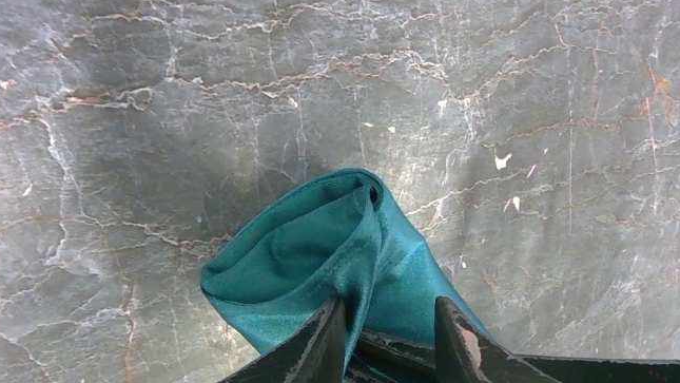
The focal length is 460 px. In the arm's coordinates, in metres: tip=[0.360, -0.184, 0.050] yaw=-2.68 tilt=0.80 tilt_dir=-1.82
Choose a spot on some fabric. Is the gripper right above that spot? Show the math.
Fabric: at (332, 243)
Where the gripper would land: (378, 301)
Offset right in the image ≈ -0.013 m
Offset up in the image ≈ 0.022 m
Image right, in the arm's axes = (cos(yaw), sin(yaw)) = (cos(-2.68), sin(-2.68)) = (-0.895, -0.445)
Image up, in the arm's axes = (-sin(yaw), cos(yaw)) = (0.445, -0.895)
Move = offset right × image right + offset up × image up = -0.013 × (-0.895, -0.445) + 0.022 × (0.445, -0.895) = (0.021, -0.014) m
Goal = tip + move = (0.360, -0.184) + (0.021, -0.014) = (0.381, -0.198) m
Length of the move = √(0.021² + (-0.014)²) = 0.025 m
Lined up (within 0.02 m)? 0.025 ≥ 0.02, so no
